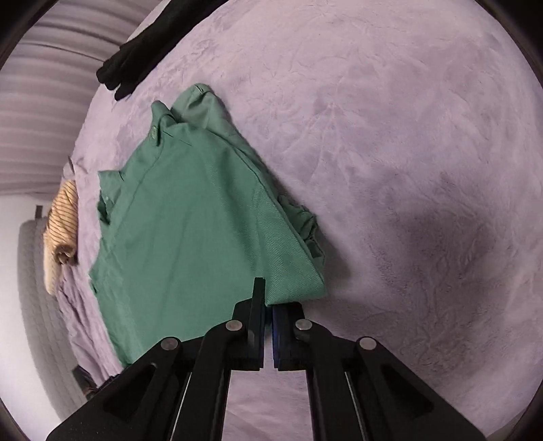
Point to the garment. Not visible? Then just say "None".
[190, 231]
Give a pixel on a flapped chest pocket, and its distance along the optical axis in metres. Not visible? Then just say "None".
None
